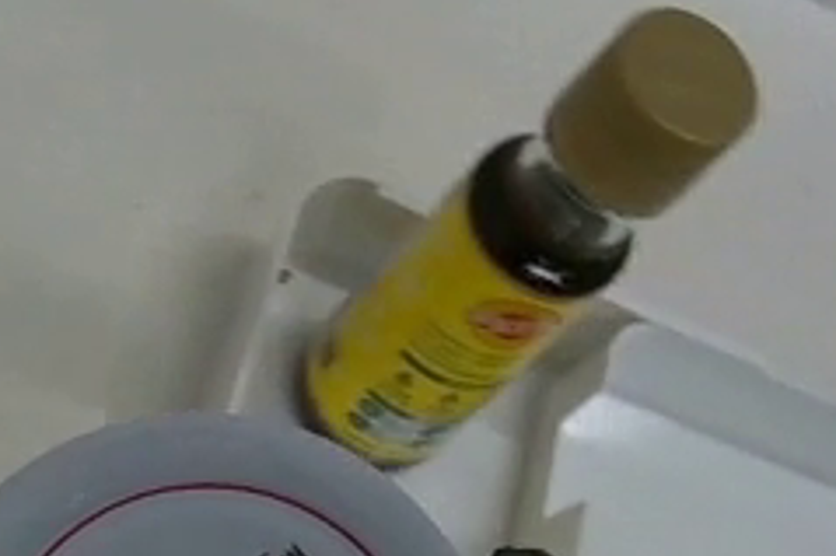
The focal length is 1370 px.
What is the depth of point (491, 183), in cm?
27.0
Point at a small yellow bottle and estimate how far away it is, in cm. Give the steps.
Pixel: (533, 232)
Edge pixels: (465, 180), (588, 295)
Span in pixels = √((588 - 465)² + (295 - 180)²) = 168 px
True span ≈ 3.3 cm
Distance from the camera = focal length × true span / span in pixels = 1370 × 3.3 / 168 = 26.9 cm
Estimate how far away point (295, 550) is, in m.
0.138
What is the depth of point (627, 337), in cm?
35.6
